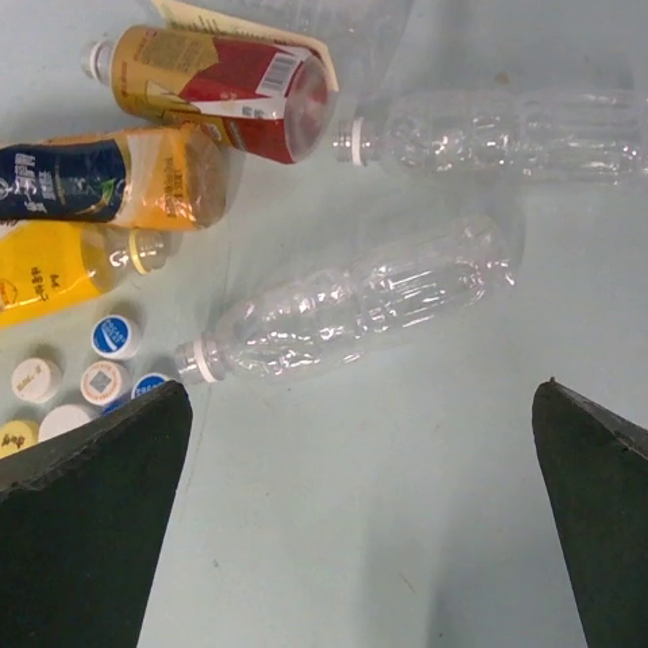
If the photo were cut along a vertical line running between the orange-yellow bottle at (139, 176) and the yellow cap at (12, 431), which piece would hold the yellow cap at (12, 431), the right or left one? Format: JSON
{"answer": "left"}

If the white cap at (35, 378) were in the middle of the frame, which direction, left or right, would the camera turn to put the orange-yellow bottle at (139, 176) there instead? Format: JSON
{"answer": "right"}

